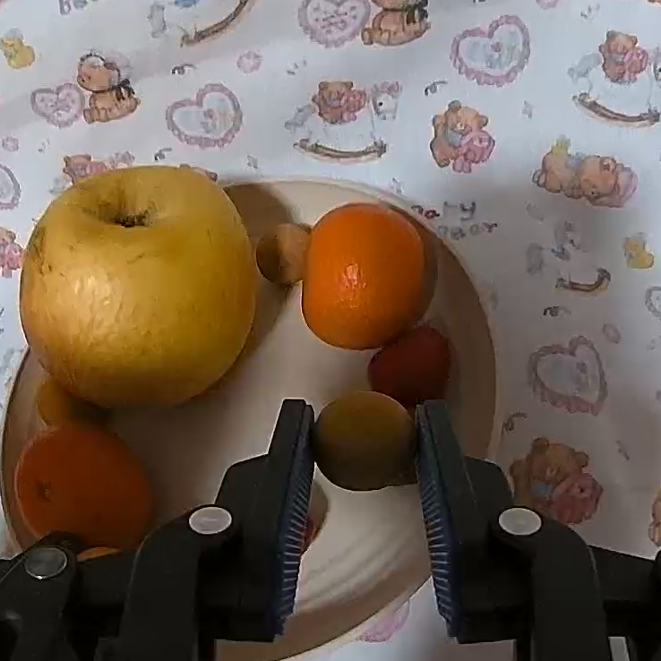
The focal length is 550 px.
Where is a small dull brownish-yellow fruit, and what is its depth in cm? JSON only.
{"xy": [362, 431], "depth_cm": 11.6}
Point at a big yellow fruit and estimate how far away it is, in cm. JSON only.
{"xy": [138, 270], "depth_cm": 15.3}
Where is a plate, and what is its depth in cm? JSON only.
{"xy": [366, 561], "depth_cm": 15.1}
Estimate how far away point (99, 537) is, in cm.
14.7
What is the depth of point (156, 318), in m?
0.16
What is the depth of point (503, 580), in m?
0.07
